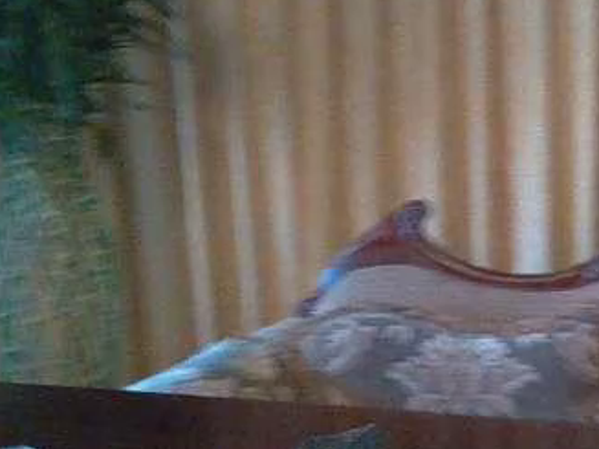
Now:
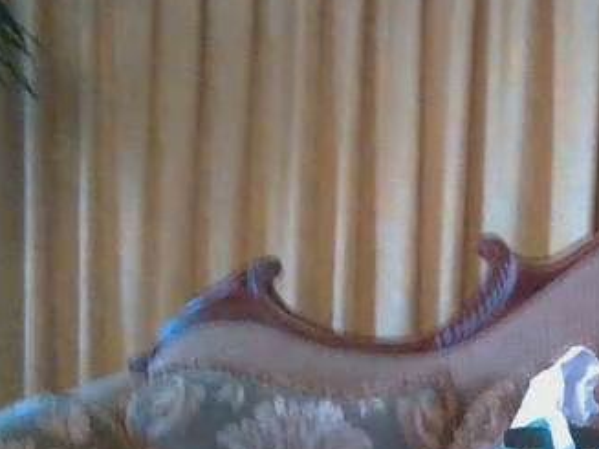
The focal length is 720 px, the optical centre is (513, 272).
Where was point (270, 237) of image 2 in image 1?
[413, 180]
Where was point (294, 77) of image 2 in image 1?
[423, 20]
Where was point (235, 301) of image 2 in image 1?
[387, 244]
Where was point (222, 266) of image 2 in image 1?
[370, 211]
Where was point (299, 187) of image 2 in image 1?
[434, 130]
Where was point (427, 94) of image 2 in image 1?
[557, 25]
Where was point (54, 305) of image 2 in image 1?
[217, 256]
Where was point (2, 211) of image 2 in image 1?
[166, 172]
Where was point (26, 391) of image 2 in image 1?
[201, 336]
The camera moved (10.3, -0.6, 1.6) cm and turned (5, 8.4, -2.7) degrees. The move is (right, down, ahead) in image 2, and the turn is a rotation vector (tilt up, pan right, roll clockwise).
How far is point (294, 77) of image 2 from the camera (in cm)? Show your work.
Match in image 1: (423, 20)
Lens distortion: small
Without the rotation = (423, 20) rotated by (-5, -8.4, 2.7) degrees = (328, 76)
Disparity in x = 328 - 294 = 34 px
Pixels from centre = 328 - 513 = -185 px
Depth = (focal length * move right - pixels from centre * move ahead) / disparity = (720 * 10.3 - (-185) * 1.6) / 34 = (7416 - (-296)) / 34 = 7712 / 34 = 226.8 cm
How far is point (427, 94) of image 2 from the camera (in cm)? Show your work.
Match in image 1: (557, 25)
Lens distortion: small
Without the rotation = (557, 25) rotated by (-5, -8.4, 2.7) degrees = (461, 93)
Disparity in x = 461 - 427 = 34 px
Pixels from centre = 461 - 513 = -52 px
Depth = (focal length * move right - pixels from centre * move ahead) / disparity = (720 * 10.3 - (-52) * 1.6) / 34 = (7416 - (-83.2)) / 34 = 7499.2 / 34 = 220.6 cm
